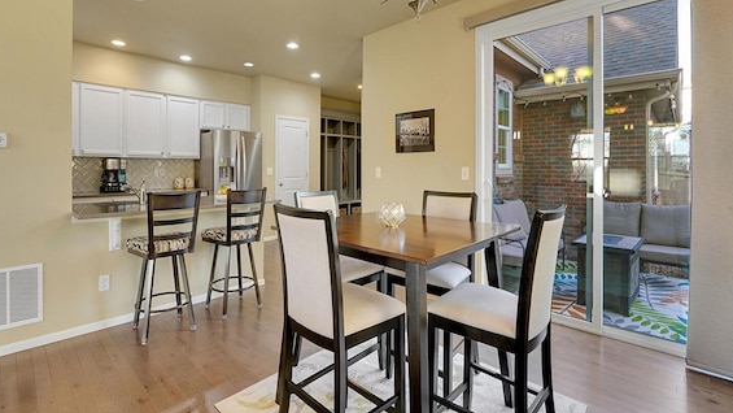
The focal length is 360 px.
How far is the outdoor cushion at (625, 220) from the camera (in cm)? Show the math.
Edge pixels: (603, 218), (640, 218)
True size ≈ 27.8 cm
Size in the image = 640 - 603 = 37 px
Distance from the camera = focal length * true size / size in the image = 360 * 27.8 / 37 = 270.5 cm
